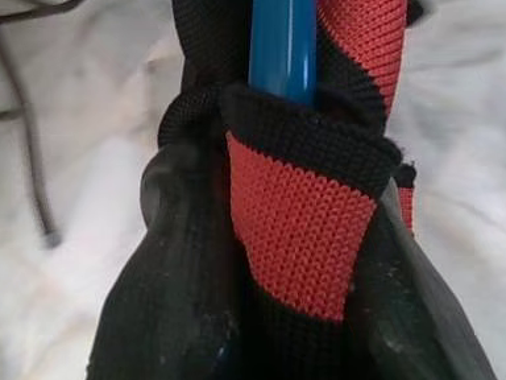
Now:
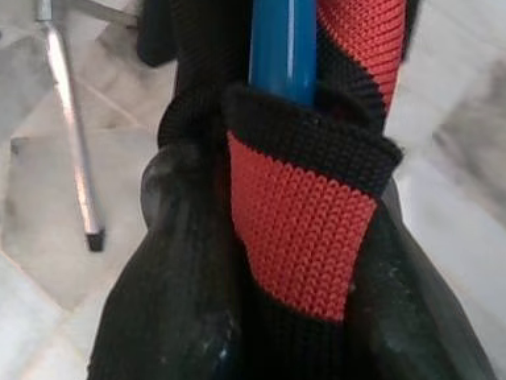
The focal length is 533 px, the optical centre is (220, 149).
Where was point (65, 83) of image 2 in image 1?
out of view
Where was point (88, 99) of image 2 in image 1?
hidden
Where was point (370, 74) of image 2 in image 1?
on the gripper
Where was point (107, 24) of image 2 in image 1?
out of view
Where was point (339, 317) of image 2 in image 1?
on the gripper
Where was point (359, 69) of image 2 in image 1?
on the gripper
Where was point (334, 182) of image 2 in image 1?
on the gripper
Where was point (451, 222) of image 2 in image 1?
out of view
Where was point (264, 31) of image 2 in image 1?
on the gripper
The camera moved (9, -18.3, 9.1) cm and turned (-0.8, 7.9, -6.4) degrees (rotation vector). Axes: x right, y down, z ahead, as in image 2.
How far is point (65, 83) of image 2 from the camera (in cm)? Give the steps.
Same point in image 1: out of view, so can't triangulate
Depth ≈ 67.9 cm
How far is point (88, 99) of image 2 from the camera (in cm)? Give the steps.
Same point in image 1: hidden, so can't triangulate
Depth ≈ 90.9 cm
